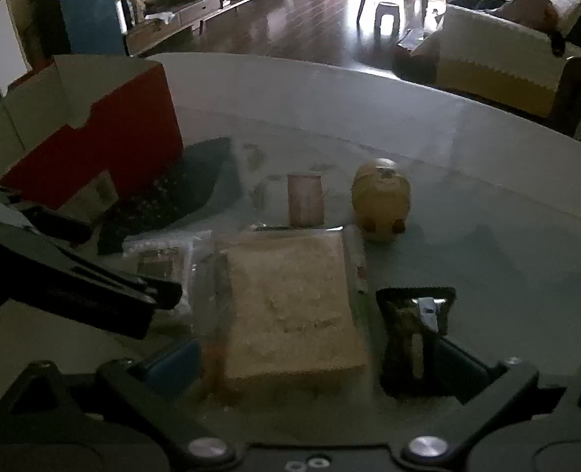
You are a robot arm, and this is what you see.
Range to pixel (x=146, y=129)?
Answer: The camera is 34.8 centimetres from pixel (x=146, y=129).
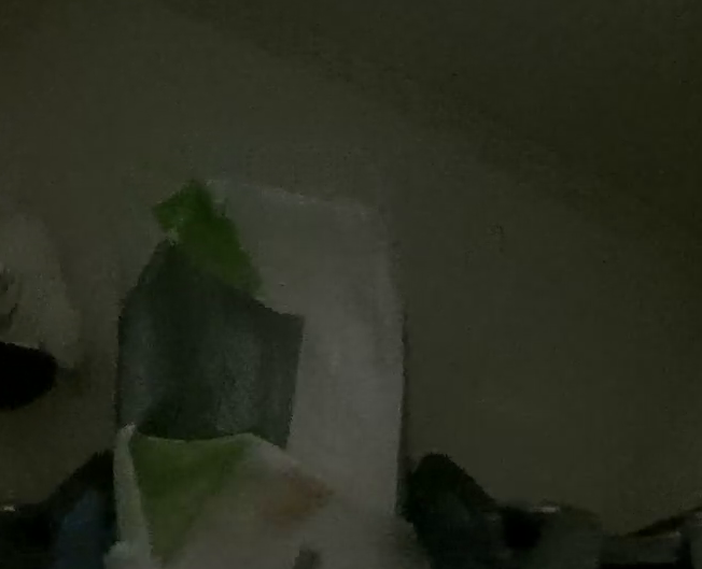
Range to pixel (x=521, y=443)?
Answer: The camera is 22.8 centimetres from pixel (x=521, y=443).
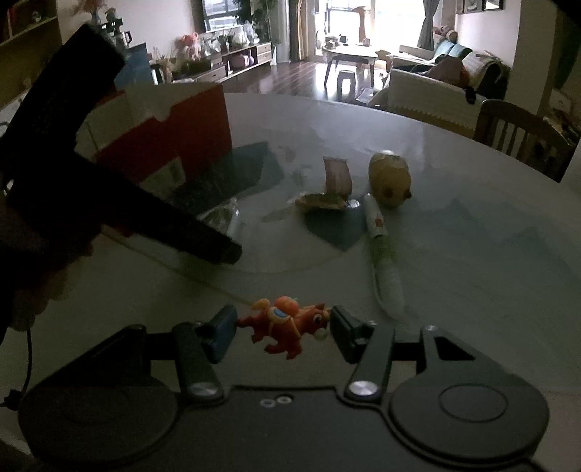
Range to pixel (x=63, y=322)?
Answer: The camera is 20.4 centimetres from pixel (x=63, y=322).
